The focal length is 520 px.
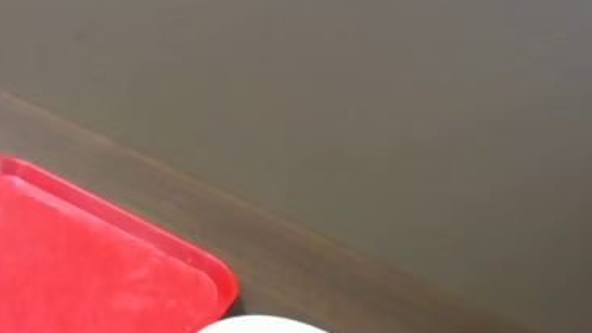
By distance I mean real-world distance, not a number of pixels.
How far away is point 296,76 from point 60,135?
30.4cm

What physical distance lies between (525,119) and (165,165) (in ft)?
1.39

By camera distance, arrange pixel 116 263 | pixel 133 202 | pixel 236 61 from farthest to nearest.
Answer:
pixel 236 61
pixel 133 202
pixel 116 263

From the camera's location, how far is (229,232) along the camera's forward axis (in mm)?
560

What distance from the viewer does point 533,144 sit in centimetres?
56.4

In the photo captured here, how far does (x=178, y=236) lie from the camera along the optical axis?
1.684 feet

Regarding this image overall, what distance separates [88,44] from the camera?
2.166ft

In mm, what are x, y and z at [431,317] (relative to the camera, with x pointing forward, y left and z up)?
(547, -141, -159)

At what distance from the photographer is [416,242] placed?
0.62 m

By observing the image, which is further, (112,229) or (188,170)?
(188,170)

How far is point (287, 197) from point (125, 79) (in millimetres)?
257

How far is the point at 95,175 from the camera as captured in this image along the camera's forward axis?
1.861 feet

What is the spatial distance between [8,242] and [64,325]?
0.11m

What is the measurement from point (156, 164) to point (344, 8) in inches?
11.61

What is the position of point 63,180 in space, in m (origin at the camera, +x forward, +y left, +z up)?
(0.494, 0.230, -0.013)

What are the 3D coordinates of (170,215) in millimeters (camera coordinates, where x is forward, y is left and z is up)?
(546, 135, -52)

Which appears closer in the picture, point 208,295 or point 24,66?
point 208,295

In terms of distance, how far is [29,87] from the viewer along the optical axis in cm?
69.6

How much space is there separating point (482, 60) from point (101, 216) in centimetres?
41.4

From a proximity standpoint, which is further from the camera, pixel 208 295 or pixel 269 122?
pixel 269 122

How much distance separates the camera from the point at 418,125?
1.926 feet

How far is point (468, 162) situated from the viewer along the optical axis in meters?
0.58

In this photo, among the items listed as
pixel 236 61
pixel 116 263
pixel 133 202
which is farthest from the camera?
pixel 236 61
